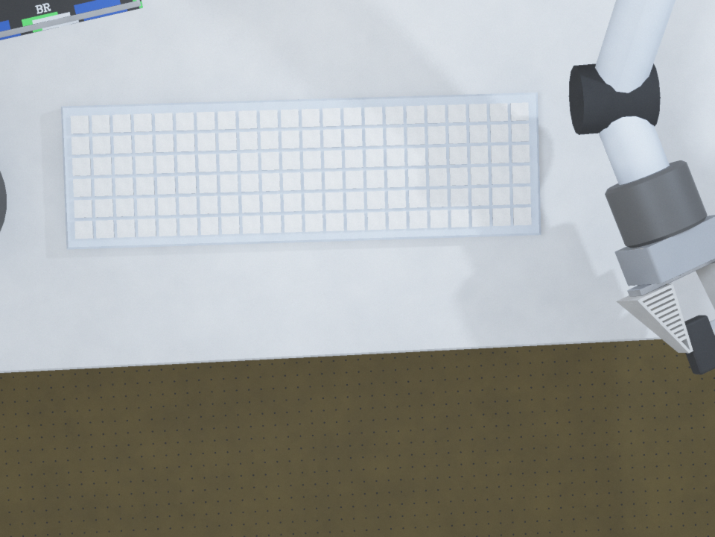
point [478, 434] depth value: 185.7 cm.
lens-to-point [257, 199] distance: 101.6 cm.
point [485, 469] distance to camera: 186.0 cm.
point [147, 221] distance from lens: 101.6 cm.
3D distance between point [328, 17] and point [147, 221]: 25.0 cm.
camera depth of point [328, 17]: 102.8 cm.
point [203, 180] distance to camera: 101.5 cm.
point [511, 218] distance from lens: 102.2 cm.
